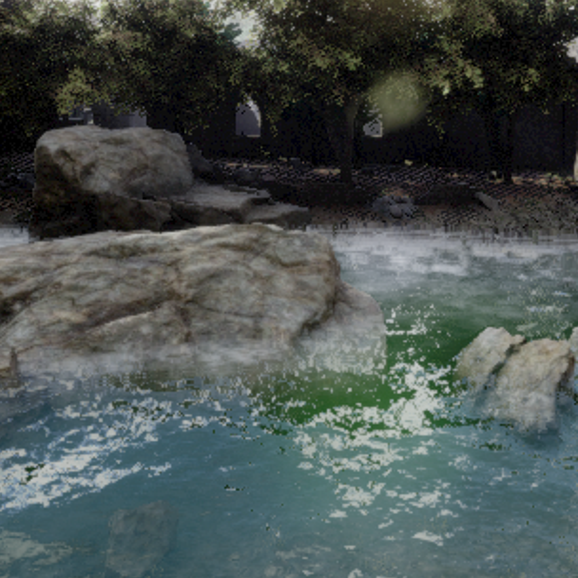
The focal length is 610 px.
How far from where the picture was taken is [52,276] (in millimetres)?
13240

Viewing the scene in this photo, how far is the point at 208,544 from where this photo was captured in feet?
32.0

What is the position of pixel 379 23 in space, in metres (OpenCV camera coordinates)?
(3.85, -11.48, 24.55)

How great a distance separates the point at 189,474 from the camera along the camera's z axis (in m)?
11.5

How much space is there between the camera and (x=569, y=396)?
11941 millimetres

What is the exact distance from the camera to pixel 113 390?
1228cm

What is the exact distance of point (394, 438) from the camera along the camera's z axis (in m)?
12.4

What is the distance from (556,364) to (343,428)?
4302 millimetres

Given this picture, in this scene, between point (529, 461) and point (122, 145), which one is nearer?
point (529, 461)

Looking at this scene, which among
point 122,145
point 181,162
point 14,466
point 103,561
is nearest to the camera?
point 103,561

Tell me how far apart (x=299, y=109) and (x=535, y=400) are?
1064 inches

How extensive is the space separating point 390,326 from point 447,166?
966 inches

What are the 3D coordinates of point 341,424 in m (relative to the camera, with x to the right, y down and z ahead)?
(1.09, 2.48, 12.27)

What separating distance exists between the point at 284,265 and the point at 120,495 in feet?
18.2

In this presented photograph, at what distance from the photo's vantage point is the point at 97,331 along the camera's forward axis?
40.9 ft

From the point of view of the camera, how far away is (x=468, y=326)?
18.1 m

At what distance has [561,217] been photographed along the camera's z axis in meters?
26.9

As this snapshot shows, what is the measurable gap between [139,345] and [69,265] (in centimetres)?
243

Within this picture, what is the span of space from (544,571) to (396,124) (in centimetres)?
3569

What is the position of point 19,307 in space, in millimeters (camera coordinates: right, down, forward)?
(-4952, 179, 12786)

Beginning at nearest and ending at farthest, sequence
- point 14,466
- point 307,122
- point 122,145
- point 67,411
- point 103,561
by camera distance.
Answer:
point 103,561 → point 14,466 → point 67,411 → point 122,145 → point 307,122

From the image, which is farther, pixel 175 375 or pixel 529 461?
pixel 175 375
